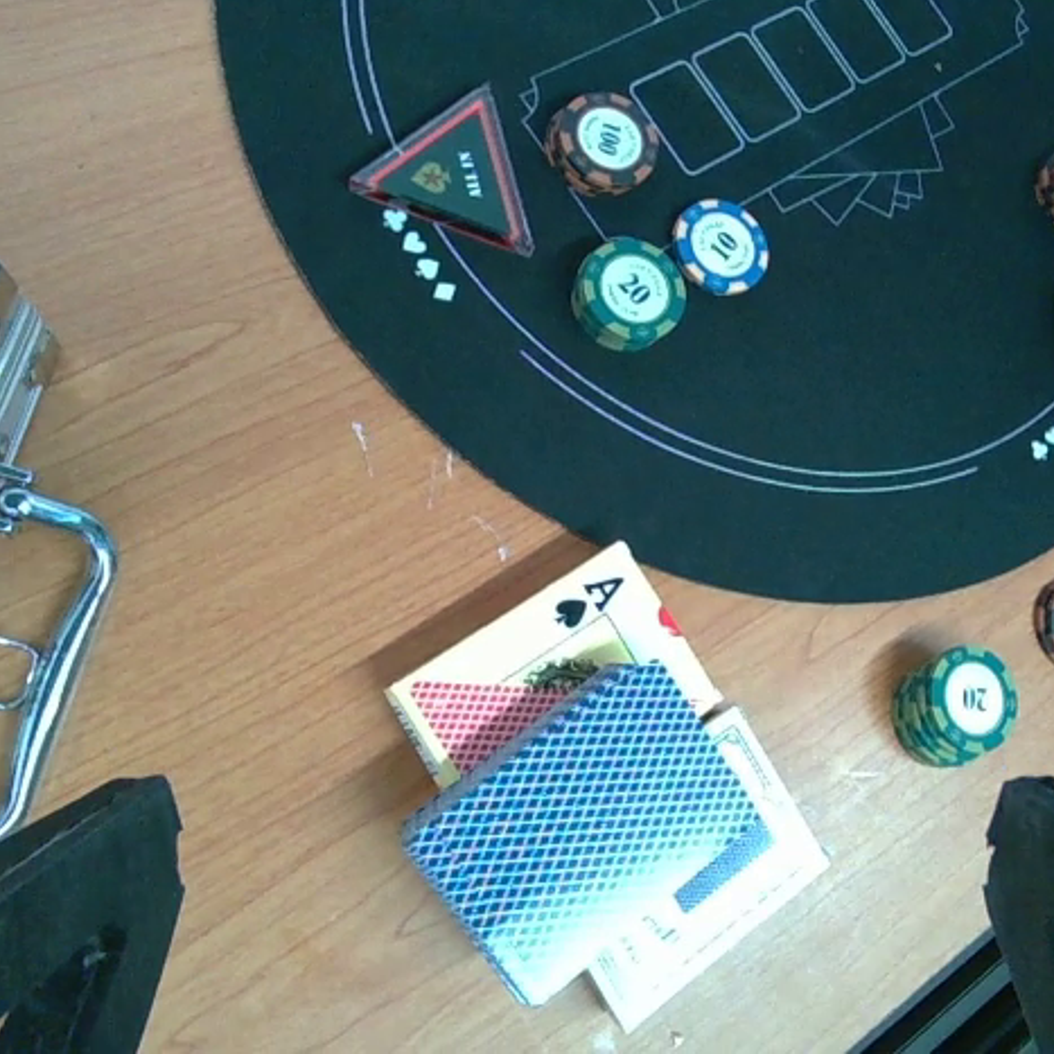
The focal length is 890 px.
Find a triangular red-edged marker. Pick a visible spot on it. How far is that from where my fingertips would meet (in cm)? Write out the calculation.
Where the fingertips would meet: at (584, 834), depth ~ 9.5 cm
Triangular red-edged marker: at (448, 174), depth ~ 33.1 cm
Forward = object depth - fingertip depth = 33.1 - 9.5 = 23.6 cm
Right of the fingertips ~ -5.0 cm
Down from the fingertips ~ -16.3 cm
Distance = sqrt(forward**2 + right**2 + down**2) = sqrt(23.6**2 + (-5.0)**2 + (-16.3)**2) = 29.1 cm
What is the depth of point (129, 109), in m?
0.309
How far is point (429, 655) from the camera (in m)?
0.299
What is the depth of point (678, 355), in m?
0.347
